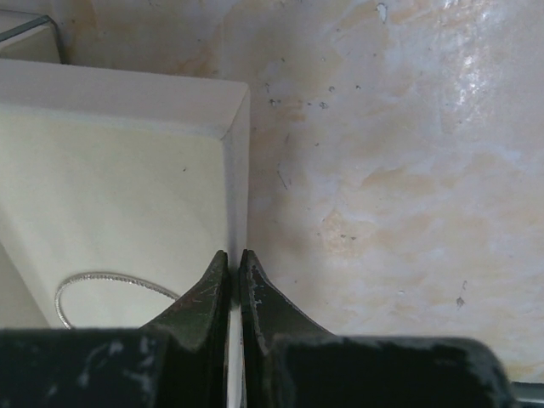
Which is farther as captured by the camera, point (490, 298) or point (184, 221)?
point (490, 298)

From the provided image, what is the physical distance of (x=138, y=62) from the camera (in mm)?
154

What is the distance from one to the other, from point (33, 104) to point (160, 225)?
0.074 metres

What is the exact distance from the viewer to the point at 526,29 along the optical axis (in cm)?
12.7

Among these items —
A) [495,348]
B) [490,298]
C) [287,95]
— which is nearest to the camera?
[287,95]

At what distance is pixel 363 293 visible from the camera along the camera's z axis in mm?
224

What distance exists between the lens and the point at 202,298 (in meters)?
0.092

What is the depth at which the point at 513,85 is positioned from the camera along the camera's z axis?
0.453ft

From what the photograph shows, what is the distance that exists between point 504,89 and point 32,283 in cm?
24.8

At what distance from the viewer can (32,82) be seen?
0.345 feet

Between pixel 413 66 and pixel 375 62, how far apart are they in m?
0.014

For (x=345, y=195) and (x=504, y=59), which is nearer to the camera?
(x=504, y=59)

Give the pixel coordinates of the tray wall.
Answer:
[237, 153]

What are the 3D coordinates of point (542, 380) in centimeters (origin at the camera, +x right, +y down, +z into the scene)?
(17.5, 11.4, 24.7)

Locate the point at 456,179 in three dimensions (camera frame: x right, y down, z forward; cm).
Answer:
(8.0, -1.1, 16.6)

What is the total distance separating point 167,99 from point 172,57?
0.056 meters

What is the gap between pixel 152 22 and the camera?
0.469 feet

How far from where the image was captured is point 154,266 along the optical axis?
179 millimetres
